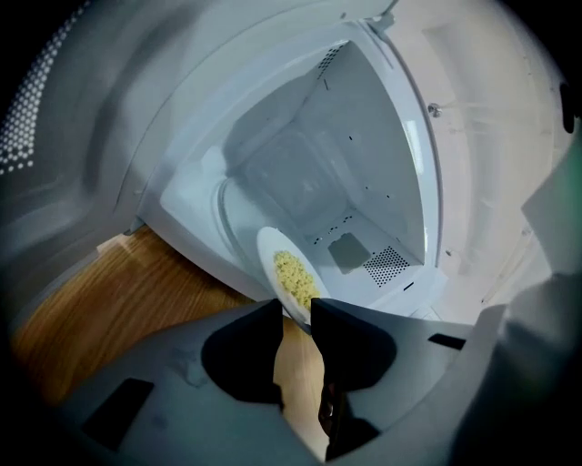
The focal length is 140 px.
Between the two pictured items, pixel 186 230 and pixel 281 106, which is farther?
pixel 281 106

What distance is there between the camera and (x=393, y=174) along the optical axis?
0.151 metres

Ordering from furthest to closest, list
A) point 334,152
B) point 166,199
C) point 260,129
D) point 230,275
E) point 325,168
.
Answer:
point 325,168 > point 334,152 > point 260,129 > point 230,275 > point 166,199

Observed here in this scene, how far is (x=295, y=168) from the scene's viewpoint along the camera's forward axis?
0.307 meters

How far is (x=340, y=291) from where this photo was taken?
0.770ft

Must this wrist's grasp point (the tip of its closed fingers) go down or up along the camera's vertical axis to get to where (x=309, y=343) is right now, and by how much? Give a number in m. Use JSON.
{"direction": "down", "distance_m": 0.138}

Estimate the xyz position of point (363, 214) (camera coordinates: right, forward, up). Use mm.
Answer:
(177, 322, 48)

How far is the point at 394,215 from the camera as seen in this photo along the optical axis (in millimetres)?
201

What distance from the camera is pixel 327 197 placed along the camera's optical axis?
1.155ft

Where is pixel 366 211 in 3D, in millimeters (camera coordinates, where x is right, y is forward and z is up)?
(172, 295, 50)

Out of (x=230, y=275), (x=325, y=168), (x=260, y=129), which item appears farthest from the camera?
(x=325, y=168)

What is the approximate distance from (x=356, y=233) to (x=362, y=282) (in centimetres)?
12.4

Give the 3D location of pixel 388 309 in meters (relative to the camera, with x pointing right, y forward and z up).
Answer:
(0.161, 0.185, -0.128)

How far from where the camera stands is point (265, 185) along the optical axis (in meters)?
0.317

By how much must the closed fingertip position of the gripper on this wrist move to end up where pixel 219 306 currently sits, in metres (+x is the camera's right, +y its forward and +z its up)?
(-0.088, 0.020, -0.027)

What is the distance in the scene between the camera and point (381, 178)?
0.184 meters

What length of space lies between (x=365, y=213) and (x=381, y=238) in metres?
0.083

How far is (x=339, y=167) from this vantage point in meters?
0.275

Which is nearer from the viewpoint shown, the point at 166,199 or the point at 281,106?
the point at 166,199

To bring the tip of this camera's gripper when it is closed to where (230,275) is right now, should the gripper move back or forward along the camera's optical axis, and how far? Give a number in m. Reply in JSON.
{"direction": "forward", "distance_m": 0.023}

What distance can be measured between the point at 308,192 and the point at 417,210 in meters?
0.248

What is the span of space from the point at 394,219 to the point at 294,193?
23.1 centimetres

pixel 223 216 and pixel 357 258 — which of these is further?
pixel 357 258

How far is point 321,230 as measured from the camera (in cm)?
39.6

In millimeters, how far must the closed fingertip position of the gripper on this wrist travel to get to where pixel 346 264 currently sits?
188

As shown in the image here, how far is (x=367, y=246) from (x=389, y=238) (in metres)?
0.046

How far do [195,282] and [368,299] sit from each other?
9.54 inches
